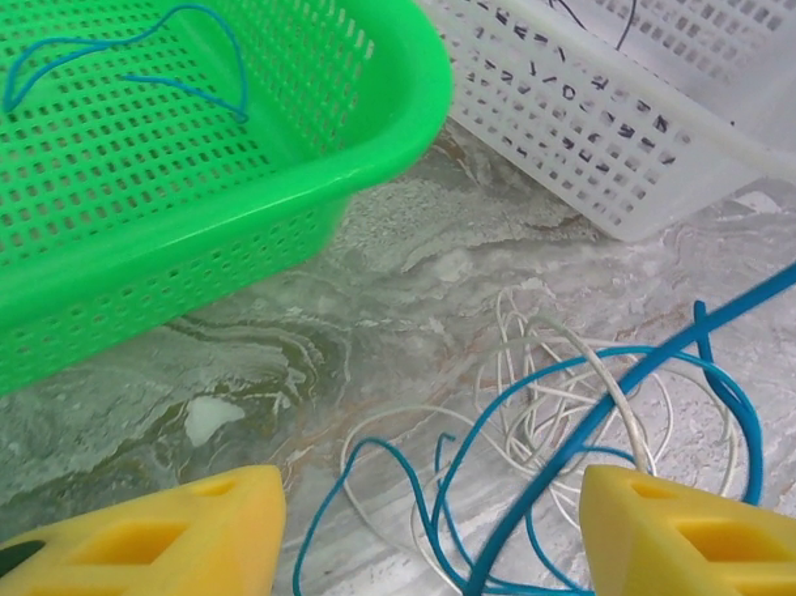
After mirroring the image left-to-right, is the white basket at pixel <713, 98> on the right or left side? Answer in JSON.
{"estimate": "left"}
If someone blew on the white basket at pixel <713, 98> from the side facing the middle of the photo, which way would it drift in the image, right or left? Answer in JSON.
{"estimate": "right"}
